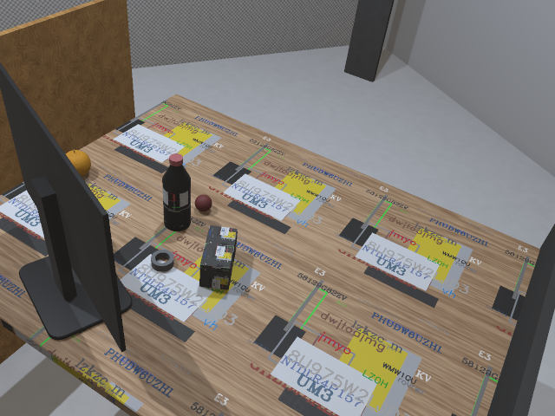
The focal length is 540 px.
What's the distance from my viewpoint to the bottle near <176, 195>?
Roughly 47.6 inches.
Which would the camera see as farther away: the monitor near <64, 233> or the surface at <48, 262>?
The surface at <48, 262>.
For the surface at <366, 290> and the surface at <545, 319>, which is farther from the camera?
The surface at <366, 290>.
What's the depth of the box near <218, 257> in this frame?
Roughly 44.7 inches.
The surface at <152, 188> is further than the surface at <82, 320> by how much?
Roughly 13.4 inches.
